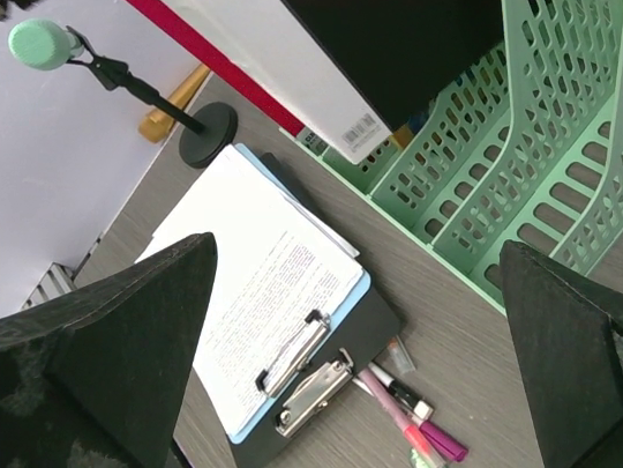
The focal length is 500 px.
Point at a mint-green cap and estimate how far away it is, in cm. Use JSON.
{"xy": [43, 43], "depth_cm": 42.8}
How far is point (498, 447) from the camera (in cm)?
39.3
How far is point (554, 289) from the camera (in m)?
0.107
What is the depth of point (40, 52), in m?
0.428
